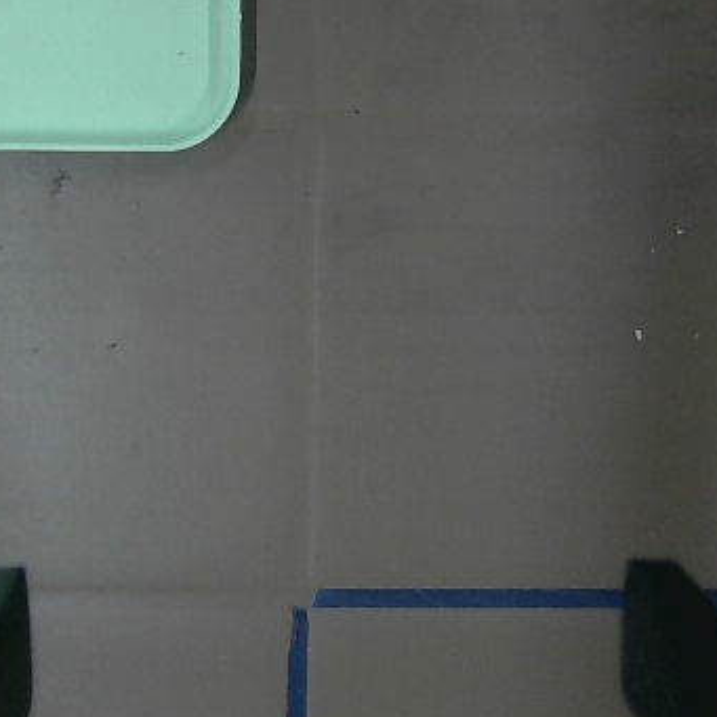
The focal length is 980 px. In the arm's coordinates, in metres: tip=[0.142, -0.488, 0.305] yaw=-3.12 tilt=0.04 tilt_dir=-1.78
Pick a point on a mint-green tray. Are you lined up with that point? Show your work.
Mint-green tray: at (64, 15)
Going straight down, the gripper lands at: (274, 317)
Gap right in the picture ≈ -0.093 m
Gap up in the picture ≈ 0.142 m
Picture right, in the arm's axes = (cos(yaw), sin(yaw)) = (cos(-3.12), sin(-3.12)) = (-1.000, -0.022)
Picture up, in the arm's axes = (-sin(yaw), cos(yaw)) = (0.022, -1.000)
Move = gap right · picture right + gap up · picture up = -0.093 · (-1.000, -0.022) + 0.142 · (0.022, -1.000) = (0.096, -0.140) m
Goal = tip + move = (0.142, -0.488) + (0.096, -0.140) = (0.238, -0.628) m
Length of the move = √(0.096² + (-0.140)²) = 0.170 m
Lined up (within 0.02 m)? 0.170 ≥ 0.02, so no
